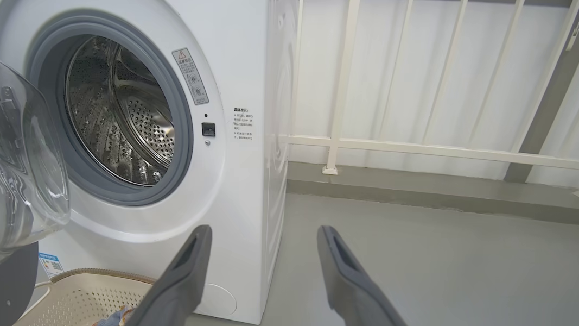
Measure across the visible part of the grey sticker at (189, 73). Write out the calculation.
Real size ~ 7.9 cm
Edges: (179, 50), (203, 103)
Size in pixels = sqrt((203 - 179)**2 + (103 - 50)**2) = 58 px
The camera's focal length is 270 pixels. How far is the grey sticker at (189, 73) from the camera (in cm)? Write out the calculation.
Depth = focal length * real size / size in pixels = 270 * 7.9 / 58 = 36.8 cm
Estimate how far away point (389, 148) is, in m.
1.101
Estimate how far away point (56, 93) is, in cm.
46.8
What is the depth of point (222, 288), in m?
0.537
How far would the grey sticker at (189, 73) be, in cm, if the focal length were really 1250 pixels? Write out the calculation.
Depth = focal length * real size / size in pixels = 1250 * 7.9 / 58 = 170.3 cm
